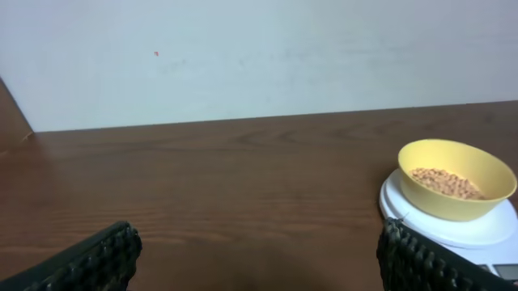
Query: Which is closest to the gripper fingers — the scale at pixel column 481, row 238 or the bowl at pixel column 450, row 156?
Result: The scale
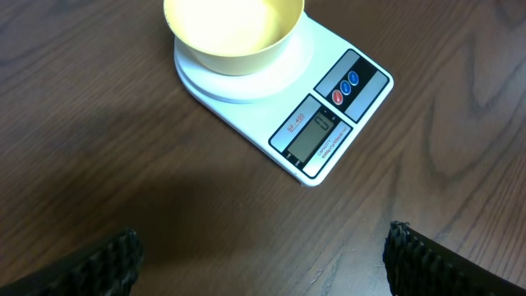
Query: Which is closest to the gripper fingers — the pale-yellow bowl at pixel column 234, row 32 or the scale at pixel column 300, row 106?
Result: The scale
